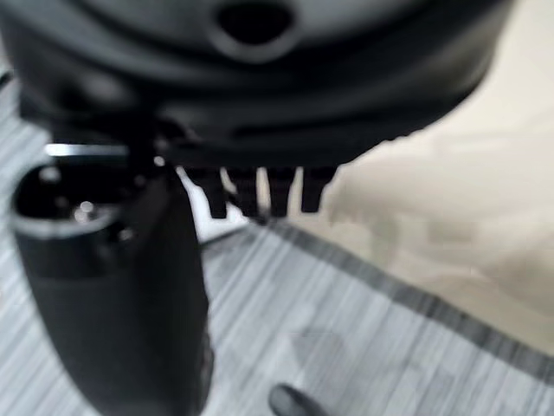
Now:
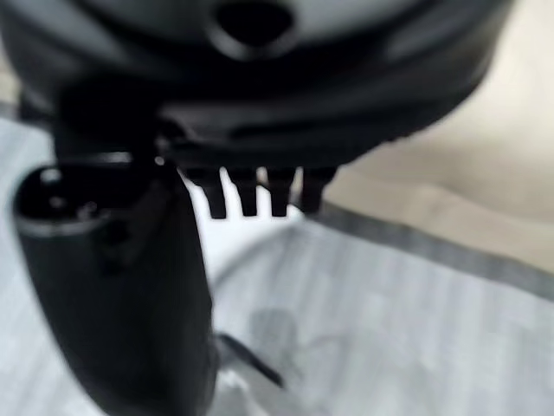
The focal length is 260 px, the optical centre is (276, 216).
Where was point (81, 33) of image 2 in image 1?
on the gripper
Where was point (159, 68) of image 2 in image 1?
on the gripper
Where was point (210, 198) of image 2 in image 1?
on the gripper
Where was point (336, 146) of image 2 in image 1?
on the gripper
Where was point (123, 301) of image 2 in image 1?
on the gripper
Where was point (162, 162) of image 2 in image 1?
on the gripper
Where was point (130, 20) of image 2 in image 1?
on the gripper
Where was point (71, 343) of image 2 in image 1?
on the gripper
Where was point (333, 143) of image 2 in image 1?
on the gripper
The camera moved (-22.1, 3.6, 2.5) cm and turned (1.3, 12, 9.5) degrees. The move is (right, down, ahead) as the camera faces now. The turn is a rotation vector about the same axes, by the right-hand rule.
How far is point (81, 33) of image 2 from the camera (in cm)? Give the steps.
Match in image 1: it moves with the camera, so can't triangulate
Depth ≈ 4.2 cm
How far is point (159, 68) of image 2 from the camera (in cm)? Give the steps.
Match in image 1: it moves with the camera, so can't triangulate
Depth ≈ 4.6 cm
